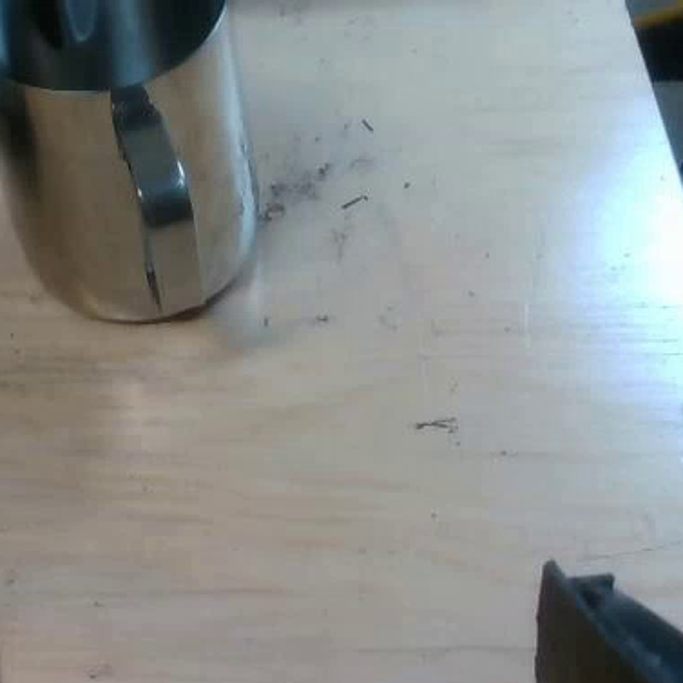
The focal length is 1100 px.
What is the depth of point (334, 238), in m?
0.369
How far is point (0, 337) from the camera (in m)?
0.356
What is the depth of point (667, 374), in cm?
33.1
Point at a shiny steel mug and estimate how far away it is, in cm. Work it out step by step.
Pixel: (122, 162)
Opposite edges: (6, 170), (245, 130)
Apparent size = √((245 - 6)² + (170 - 130)²) = 242 px
Actual size ≈ 7.0 cm
Distance from the camera = focal length · actual size / apparent size = 1100 · 7.0 / 242 = 31.8 cm
